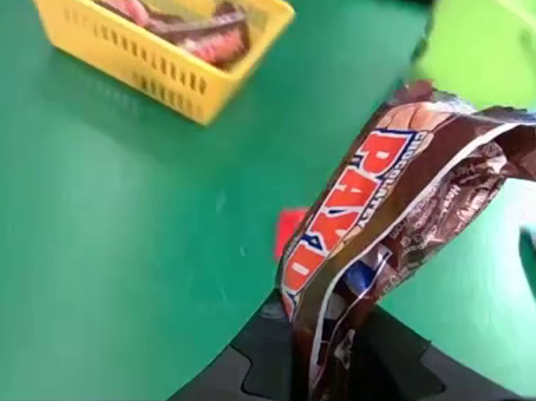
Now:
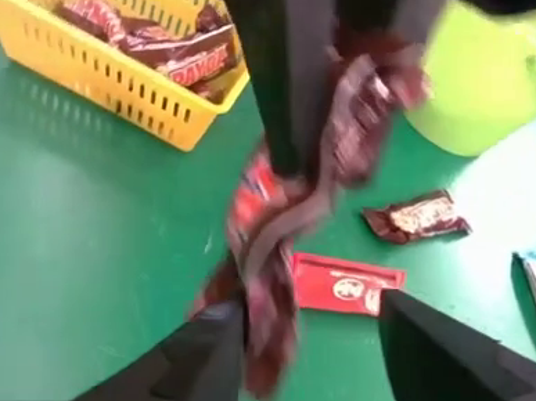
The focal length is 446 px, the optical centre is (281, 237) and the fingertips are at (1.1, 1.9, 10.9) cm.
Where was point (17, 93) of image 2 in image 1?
[58, 73]
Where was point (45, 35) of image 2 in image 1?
[81, 18]
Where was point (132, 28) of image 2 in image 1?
[157, 18]
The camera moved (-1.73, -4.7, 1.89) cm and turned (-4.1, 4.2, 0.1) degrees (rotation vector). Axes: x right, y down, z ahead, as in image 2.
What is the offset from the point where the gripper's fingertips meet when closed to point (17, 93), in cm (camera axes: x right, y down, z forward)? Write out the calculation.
Same point in image 1: (58, 73)
Lens distortion: small
Without the rotation = (58, 73) rotated by (4.1, -4.2, -0.1) degrees = (7, 28)
Shift in y = 28 - 93 = -65 px
Pixels from centre = 28 - 237 = -209 px
Depth = (focal length * move down - pixels from centre * move ahead) / shift = (446 * (-4.7) - (-209) * 1.89) / (-65) = (-2096.2 - (-395.01)) / (-65) = -1701.19 / (-65) = 26.2 cm
Right of the camera ≈ -15.7 cm
Down from the camera ≈ -8.6 cm
From the fingertips = (right, down, depth) - fingertips = (-15.7, -8.6, 26.2) - (1.1, 1.9, 10.9) = (-16.8, -10.5, 15.3) cm
Between the fingers? no
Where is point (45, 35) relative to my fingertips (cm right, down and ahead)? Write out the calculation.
Same point in image 1: (81, 18)
Lens distortion: small
Without the rotation = (81, 18) rotated by (4.1, -4.2, -0.1) degrees = (31, -32)
Shift in y = -32 - 35 = -67 px
Pixels from centre = -32 - 237 = -269 px
Depth = (focal length * move down - pixels from centre * move ahead) / shift = (446 * (-4.7) - (-269) * 1.89) / (-67) = (-2096.2 - (-508.41)) / (-67) = -1587.79 / (-67) = 23.7 cm
Right of the camera ≈ -12.7 cm
Down from the camera ≈ -10.9 cm
From the fingertips = (right, down, depth) - fingertips = (-12.7, -10.9, 23.7) - (1.1, 1.9, 10.9) = (-13.8, -12.8, 12.8) cm
Between the fingers? no
